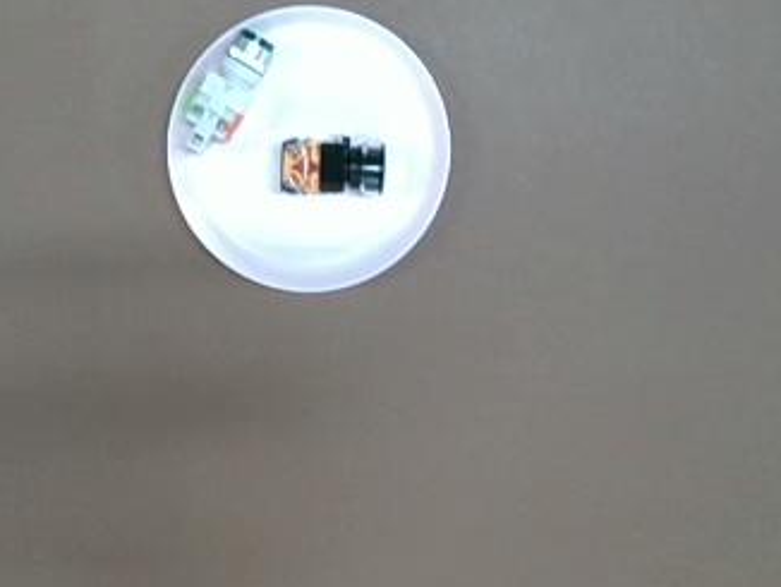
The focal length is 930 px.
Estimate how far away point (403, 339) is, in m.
0.640
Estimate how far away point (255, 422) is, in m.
0.652
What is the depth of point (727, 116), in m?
0.609
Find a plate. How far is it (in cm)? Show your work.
Location: (341, 77)
Opposite edges: (309, 8), (309, 291)
Span in pixels = 291 - 8 = 283 px
Real span ≈ 18.4 cm
Distance from the camera = focal length · real span / span in pixels = 930 · 18.4 / 283 = 60.5 cm
